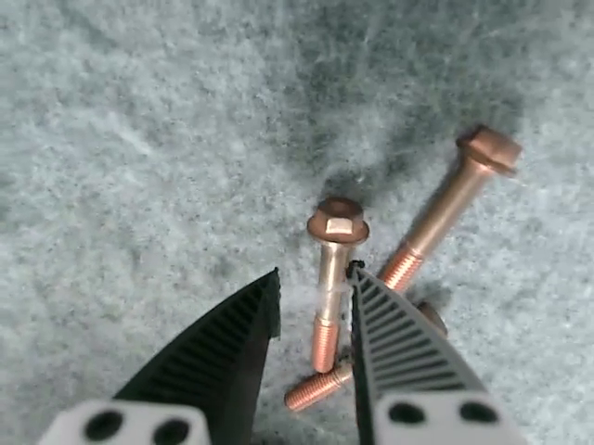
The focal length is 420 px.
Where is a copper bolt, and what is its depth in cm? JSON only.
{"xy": [487, 152], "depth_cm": 12.6}
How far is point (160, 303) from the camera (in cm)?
15.6
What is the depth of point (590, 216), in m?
0.156
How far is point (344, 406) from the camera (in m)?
0.188
